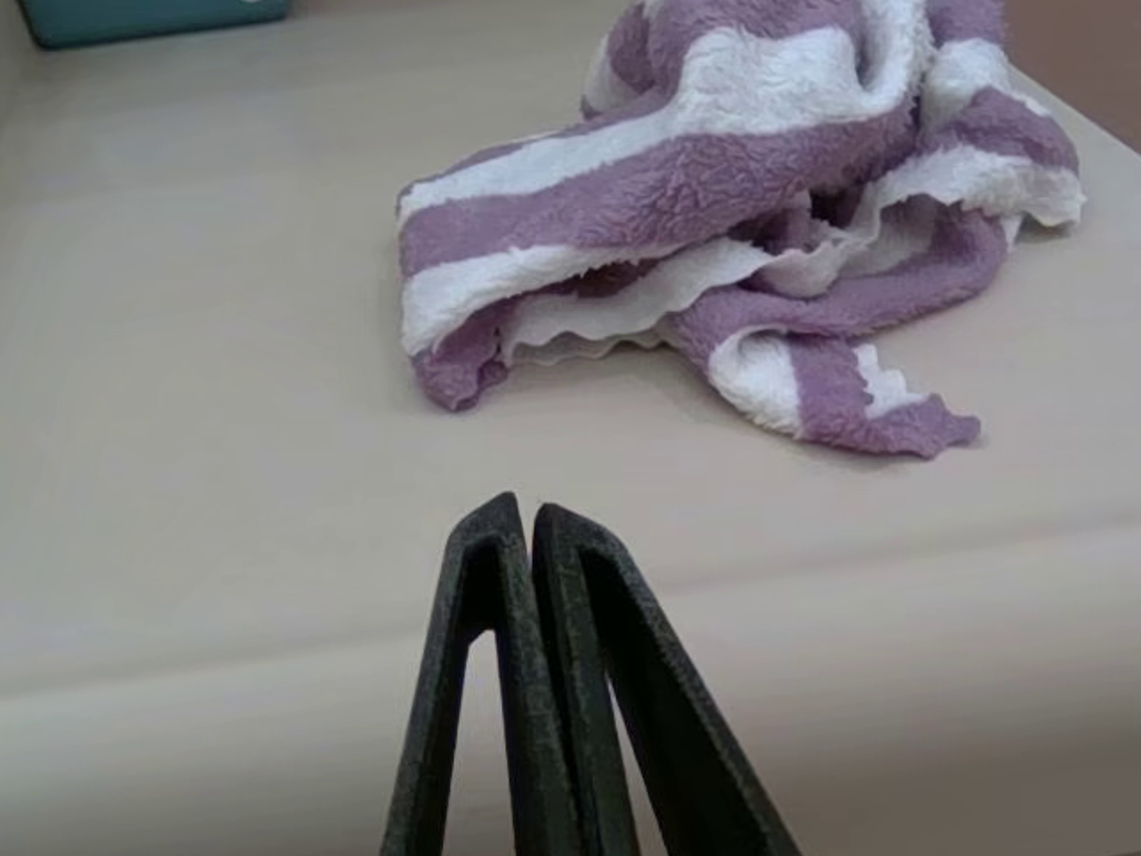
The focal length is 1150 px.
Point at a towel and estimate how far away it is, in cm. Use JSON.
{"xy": [736, 203], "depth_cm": 26.5}
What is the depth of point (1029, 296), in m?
0.29
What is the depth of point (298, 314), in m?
0.31
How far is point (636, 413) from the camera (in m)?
0.27
